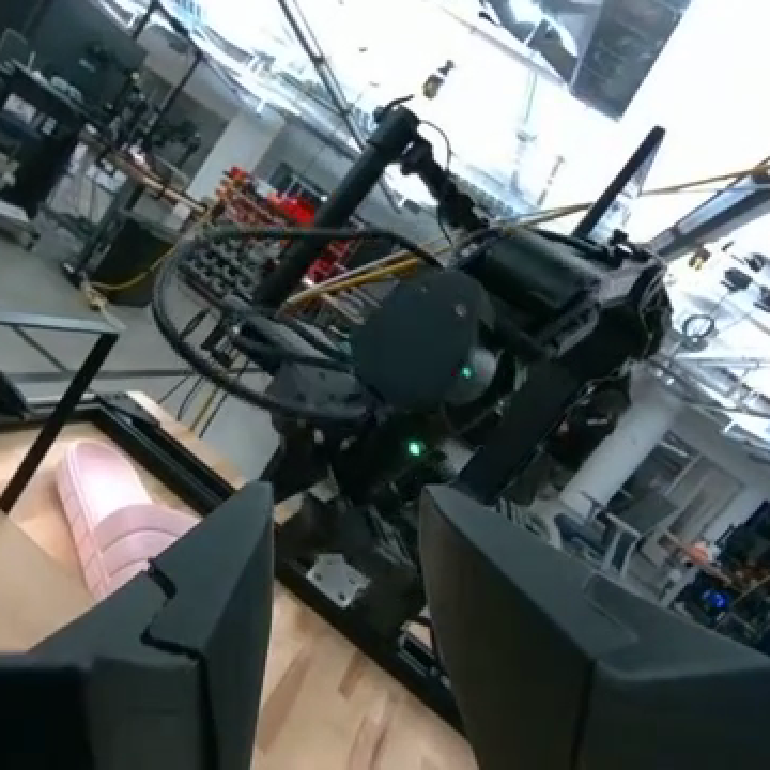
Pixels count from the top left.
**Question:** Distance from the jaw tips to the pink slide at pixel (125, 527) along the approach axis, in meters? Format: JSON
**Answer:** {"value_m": 0.365}

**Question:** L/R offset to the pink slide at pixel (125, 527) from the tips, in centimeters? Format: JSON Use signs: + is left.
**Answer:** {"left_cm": 13.5}

